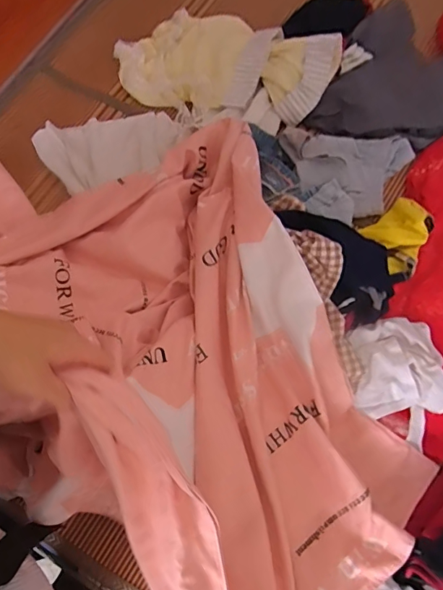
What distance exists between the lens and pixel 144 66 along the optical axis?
1.074 meters

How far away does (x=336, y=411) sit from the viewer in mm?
817

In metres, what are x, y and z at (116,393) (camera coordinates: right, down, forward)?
(-0.083, 0.080, 0.311)

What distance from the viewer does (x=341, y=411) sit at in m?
0.814

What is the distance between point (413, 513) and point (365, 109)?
84.3cm

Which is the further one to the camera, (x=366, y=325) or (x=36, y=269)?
(x=366, y=325)

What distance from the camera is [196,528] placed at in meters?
0.422

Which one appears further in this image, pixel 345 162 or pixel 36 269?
pixel 345 162

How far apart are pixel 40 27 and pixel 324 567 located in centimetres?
127.2

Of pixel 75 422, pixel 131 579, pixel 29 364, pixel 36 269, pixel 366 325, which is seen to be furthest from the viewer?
pixel 366 325

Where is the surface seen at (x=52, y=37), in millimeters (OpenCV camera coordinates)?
(-428, -591, 1118)

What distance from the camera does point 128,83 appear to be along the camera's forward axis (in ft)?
3.541

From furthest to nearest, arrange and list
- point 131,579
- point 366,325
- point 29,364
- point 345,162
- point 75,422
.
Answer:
point 345,162 > point 366,325 > point 131,579 > point 75,422 > point 29,364

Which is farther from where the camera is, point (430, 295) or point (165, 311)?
point (430, 295)

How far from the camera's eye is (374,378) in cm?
82.5

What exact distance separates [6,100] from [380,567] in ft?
4.036

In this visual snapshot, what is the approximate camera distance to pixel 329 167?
1.009 m

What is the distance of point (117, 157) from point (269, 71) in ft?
1.228

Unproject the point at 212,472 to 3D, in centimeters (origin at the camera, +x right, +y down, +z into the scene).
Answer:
(-1.9, 31.4, 69.1)

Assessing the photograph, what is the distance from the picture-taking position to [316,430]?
2.481ft

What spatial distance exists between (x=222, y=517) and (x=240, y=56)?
966 millimetres

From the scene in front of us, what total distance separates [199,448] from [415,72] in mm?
1024

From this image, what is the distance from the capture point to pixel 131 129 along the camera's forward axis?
104.0 centimetres
